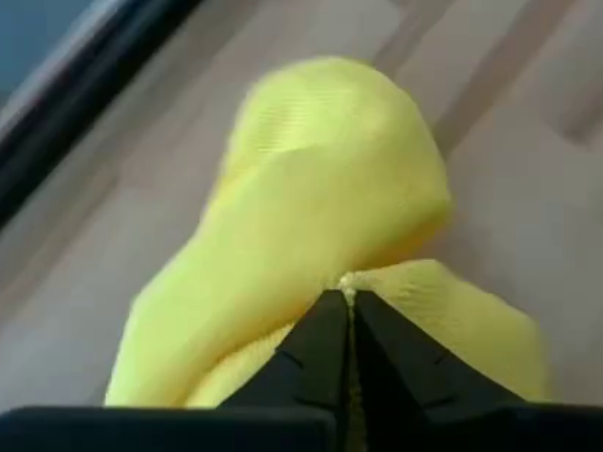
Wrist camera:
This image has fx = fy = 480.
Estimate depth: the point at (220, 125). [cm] Around 21.9 centimetres
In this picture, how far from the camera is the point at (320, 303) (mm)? Around 96 millimetres
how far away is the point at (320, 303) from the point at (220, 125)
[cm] Around 14.3 centimetres
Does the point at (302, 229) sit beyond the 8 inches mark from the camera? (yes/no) No
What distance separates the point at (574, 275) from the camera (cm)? Around 18.9 centimetres
